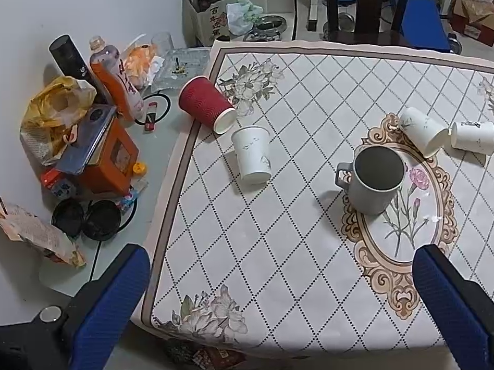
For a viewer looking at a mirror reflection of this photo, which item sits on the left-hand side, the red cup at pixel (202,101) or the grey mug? The grey mug
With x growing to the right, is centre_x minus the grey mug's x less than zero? Yes
